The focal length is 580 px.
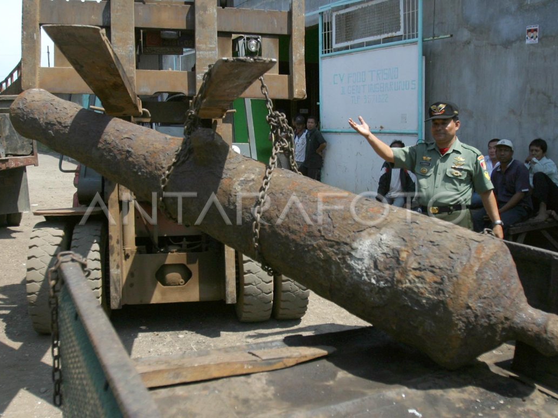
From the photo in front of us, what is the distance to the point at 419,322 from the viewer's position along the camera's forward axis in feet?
7.87

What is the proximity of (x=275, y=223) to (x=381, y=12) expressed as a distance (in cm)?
808

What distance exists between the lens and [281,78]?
485 centimetres

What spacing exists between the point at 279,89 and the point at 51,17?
182 cm

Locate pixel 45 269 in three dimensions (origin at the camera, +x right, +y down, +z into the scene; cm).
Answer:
(-197, 51, 489)

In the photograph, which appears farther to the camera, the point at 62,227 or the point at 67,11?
the point at 62,227

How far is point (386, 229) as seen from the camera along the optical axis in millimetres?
2433

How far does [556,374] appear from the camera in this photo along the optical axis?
2.58 meters

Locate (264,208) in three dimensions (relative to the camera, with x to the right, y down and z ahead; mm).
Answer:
(-66, -4, 2619)

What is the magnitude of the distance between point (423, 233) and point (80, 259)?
143cm

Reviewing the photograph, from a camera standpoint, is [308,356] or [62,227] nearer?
[308,356]

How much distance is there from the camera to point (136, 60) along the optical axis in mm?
5025

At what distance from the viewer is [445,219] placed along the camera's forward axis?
4163mm

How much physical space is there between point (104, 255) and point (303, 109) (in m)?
9.76

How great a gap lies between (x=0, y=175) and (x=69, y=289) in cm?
831

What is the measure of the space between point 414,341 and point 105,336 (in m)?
1.36

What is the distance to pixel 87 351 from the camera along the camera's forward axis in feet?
6.12

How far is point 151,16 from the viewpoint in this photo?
446 cm

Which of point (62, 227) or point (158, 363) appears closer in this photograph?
point (158, 363)

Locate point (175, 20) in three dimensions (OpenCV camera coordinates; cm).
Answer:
(-81, -147, 454)

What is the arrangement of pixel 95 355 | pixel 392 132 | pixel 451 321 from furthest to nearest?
pixel 392 132
pixel 451 321
pixel 95 355

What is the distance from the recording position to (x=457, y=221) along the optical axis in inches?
165

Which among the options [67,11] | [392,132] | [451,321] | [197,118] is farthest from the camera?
[392,132]
